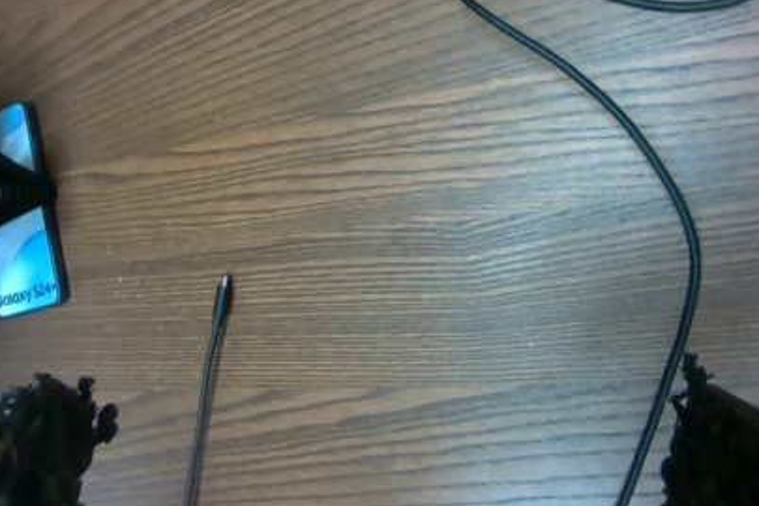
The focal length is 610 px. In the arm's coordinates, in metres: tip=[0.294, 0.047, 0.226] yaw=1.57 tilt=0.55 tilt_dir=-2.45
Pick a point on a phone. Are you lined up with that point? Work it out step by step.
Phone: at (23, 250)
Going straight down, the gripper lands at: (555, 254)
Error right in the image ~ -0.384 m
Error up in the image ~ -0.016 m
Image right, in the arm's axes = (cos(yaw), sin(yaw)) = (cos(1.57), sin(1.57)) = (0.001, 1.000)
Image up, in the arm's axes = (-sin(yaw), cos(yaw)) = (-1.000, 0.001)
Move = error right * image right + error up * image up = -0.384 * (0.001, 1.000) + (-0.016) * (-1.000, 0.001) = (0.016, -0.384) m
Target = tip + move = (0.294, 0.047) + (0.016, -0.384) = (0.310, -0.337) m
Distance to move = sqrt(0.016**2 + (-0.384)**2) = 0.384 m
Lined up (within 0.02 m)? 0.384 >= 0.02, so no
